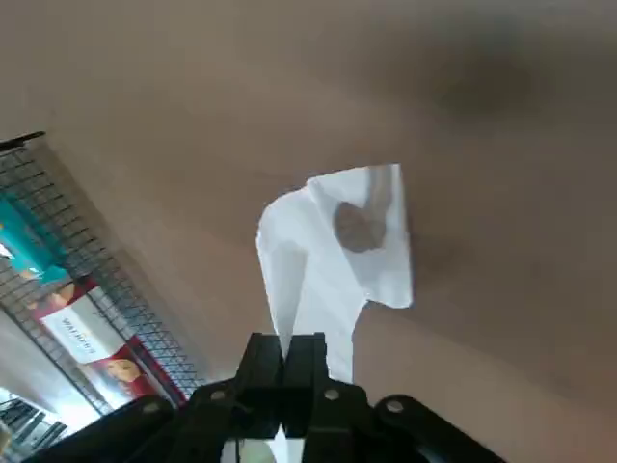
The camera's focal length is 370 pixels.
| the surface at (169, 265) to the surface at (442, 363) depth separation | 0.071 metres |
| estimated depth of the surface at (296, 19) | 0.225 metres |
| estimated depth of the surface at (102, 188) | 0.365 metres |
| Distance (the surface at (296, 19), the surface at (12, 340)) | 0.731 metres |
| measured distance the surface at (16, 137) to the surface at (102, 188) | 0.107 metres |
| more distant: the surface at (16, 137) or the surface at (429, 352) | the surface at (16, 137) |
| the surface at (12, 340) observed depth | 0.643 metres |
